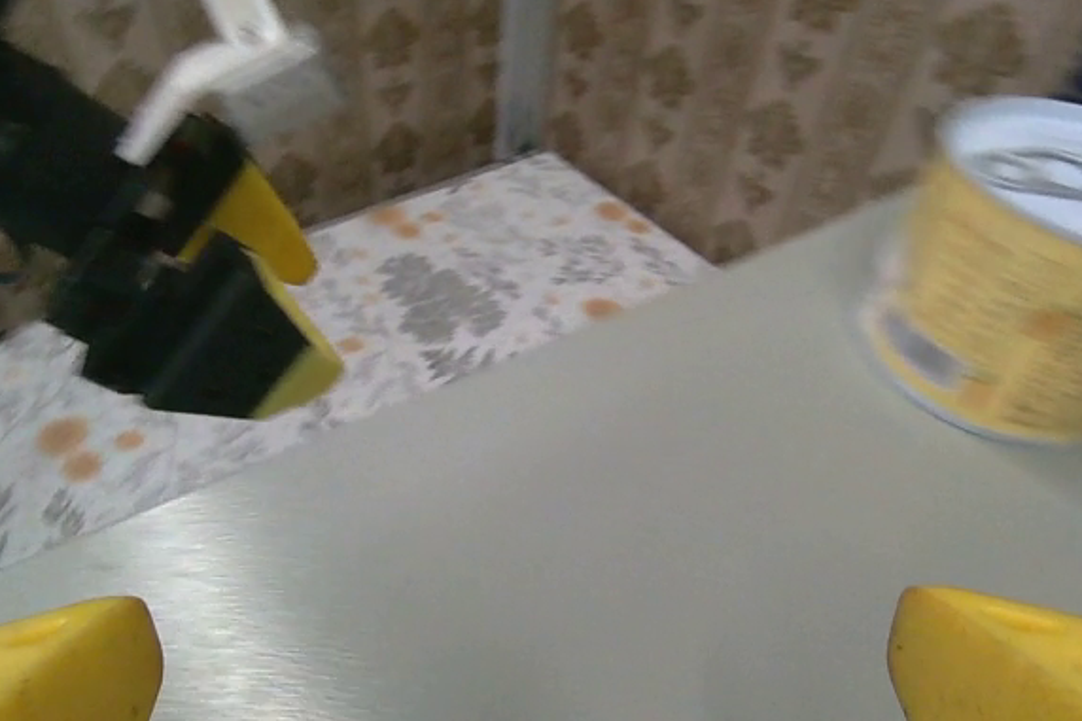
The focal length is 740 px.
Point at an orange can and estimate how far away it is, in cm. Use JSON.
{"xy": [988, 316], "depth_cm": 17.9}
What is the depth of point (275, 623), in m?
0.147
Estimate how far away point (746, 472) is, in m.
0.183
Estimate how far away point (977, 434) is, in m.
0.197
